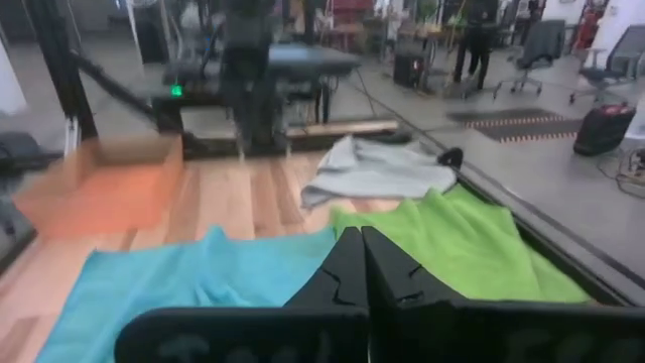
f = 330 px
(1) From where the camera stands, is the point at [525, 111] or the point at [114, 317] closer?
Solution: point at [114, 317]
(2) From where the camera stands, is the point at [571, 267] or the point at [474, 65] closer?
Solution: point at [571, 267]
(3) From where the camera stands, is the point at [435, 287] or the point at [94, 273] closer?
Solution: point at [435, 287]
